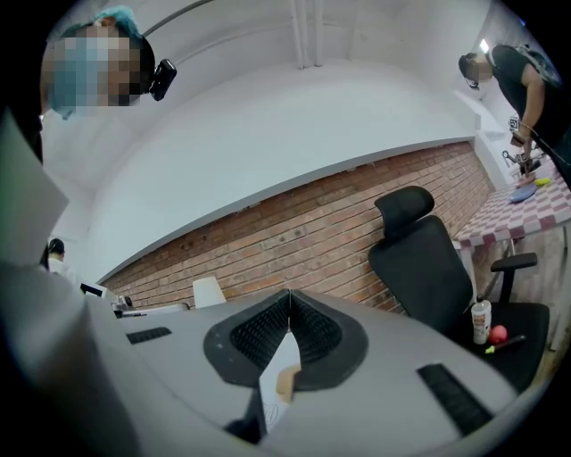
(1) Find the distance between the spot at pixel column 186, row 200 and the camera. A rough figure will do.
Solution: Roughly 0.65 meters.
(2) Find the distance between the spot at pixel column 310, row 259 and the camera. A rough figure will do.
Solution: Roughly 0.65 meters.
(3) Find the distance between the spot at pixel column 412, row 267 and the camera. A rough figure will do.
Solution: Roughly 0.45 meters.
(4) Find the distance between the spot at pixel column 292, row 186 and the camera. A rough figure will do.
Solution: Roughly 0.68 meters.
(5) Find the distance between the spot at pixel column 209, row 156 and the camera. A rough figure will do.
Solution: Roughly 0.71 meters.
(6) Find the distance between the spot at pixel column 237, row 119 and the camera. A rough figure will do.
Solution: Roughly 0.78 meters.
